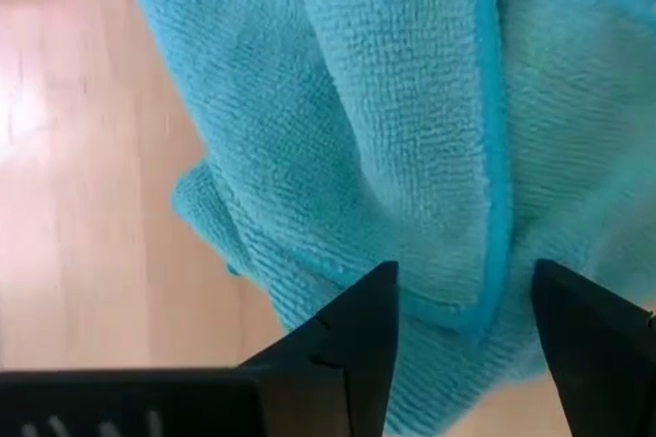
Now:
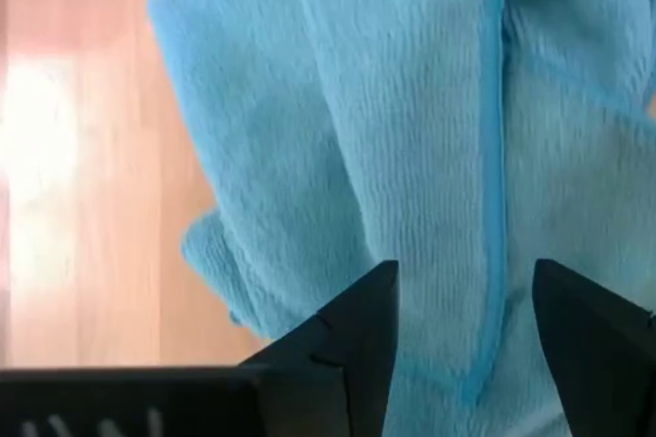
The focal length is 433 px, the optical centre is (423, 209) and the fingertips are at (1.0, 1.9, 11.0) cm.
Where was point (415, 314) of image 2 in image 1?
[416, 249]
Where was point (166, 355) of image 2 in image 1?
[157, 316]
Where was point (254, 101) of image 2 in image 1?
[231, 30]
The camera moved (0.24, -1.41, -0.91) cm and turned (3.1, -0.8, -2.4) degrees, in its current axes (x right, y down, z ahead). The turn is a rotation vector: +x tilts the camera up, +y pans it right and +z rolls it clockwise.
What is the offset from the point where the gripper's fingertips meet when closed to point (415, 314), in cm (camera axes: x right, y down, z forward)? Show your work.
Match in image 1: (416, 249)
Lens distortion: small
Corrected for the turn = (416, 249) rotated by (-3.1, 0.8, 2.4) degrees = (420, 273)
Shift in y = 273 - 314 = -41 px
Pixels from centre = 273 - 209 = 64 px
Depth = (focal length * move down - pixels from centre * move ahead) / shift = (433 * (-1.41) - 64 * (-0.91)) / (-41) = (-610.53 - (-58.24)) / (-41) = -552.29 / (-41) = 13.5 cm
Right of the camera = (x - centre x) * depth / focal length = (415 - 423) * 13.5 / 433 = -0.2 cm
Down from the camera = (y - centre y) * depth / focal length = (314 - 209) * 13.5 / 433 = 3.3 cm
Offset = (right, down, depth) - fingertips = (-0.2, 3.3, 13.5) - (1.0, 1.9, 11.0) = (-1.2, 1.4, 2.5) cm
Between the fingers? no
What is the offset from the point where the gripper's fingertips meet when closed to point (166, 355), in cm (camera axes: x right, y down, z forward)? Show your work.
Match in image 1: (157, 316)
Lens distortion: small
Corrected for the turn = (157, 316) rotated by (-3.1, 0.8, 2.4) degrees = (157, 329)
Shift in y = 329 - 355 = -26 px
Pixels from centre = 329 - 209 = 120 px
Depth = (focal length * move down - pixels from centre * move ahead) / shift = (433 * (-1.41) - 120 * (-0.91)) / (-26) = (-610.53 - (-109.2)) / (-26) = -501.33 / (-26) = 19.3 cm
Right of the camera: about -11.6 cm
Down from the camera: about 6.6 cm
Offset = (right, down, depth) - fingertips = (-11.6, 6.6, 19.3) - (1.0, 1.9, 11.0) = (-12.6, 4.7, 8.3) cm
Between the fingers? no
